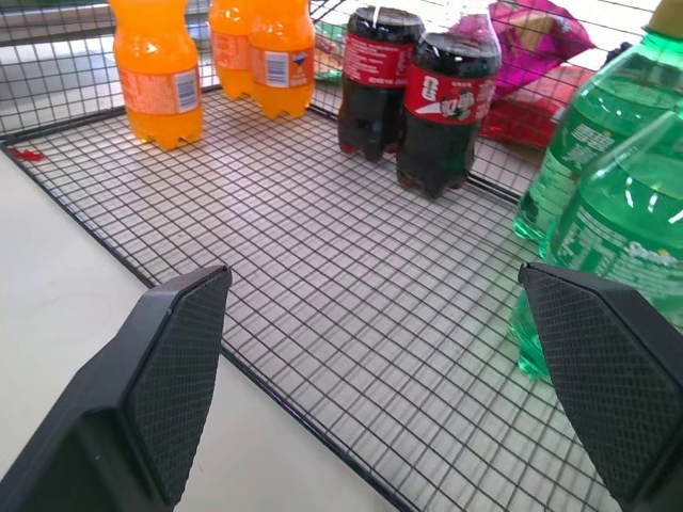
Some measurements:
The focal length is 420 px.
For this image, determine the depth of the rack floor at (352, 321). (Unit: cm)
24.1
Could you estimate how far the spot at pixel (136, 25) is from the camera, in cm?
29.5
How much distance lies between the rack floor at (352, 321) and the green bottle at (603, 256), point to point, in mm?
128
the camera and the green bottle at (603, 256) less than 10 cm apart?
No
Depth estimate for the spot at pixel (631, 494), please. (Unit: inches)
2.6
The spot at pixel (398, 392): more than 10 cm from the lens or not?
Yes
